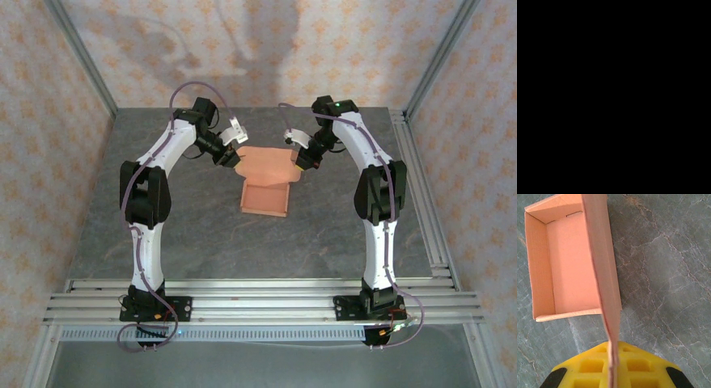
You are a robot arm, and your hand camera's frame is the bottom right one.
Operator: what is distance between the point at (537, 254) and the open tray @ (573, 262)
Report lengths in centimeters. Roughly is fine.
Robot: Roughly 5 centimeters
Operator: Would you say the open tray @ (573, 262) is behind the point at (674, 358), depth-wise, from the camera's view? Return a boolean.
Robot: True
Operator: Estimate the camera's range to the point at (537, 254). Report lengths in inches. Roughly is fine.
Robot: Roughly 9 inches
